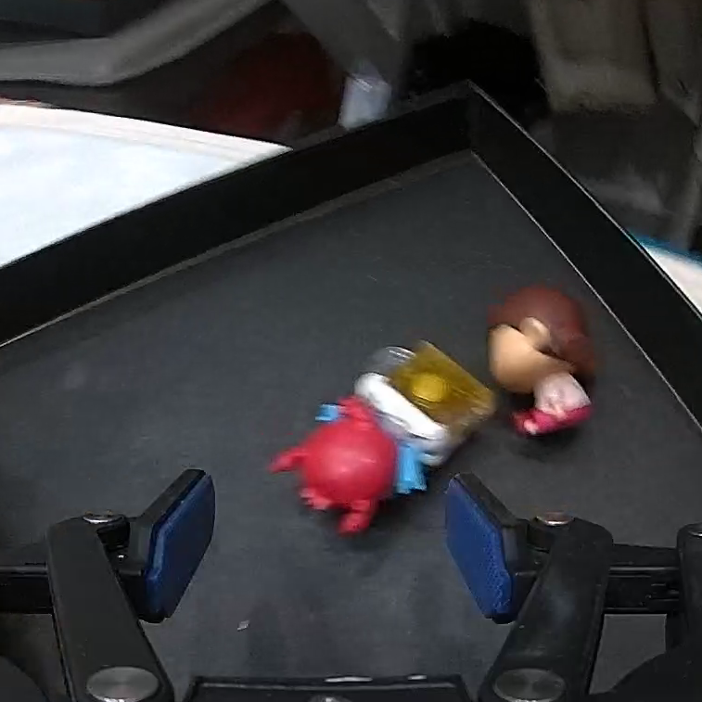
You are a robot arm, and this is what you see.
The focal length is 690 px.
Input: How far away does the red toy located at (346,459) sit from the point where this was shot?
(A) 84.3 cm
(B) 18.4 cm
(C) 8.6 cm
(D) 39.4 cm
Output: B
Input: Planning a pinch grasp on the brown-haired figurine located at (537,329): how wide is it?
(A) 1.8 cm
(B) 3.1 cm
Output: B
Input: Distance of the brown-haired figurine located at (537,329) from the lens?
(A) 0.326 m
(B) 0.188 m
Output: B
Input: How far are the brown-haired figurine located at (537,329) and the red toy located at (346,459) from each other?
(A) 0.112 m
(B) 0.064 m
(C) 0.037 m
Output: B
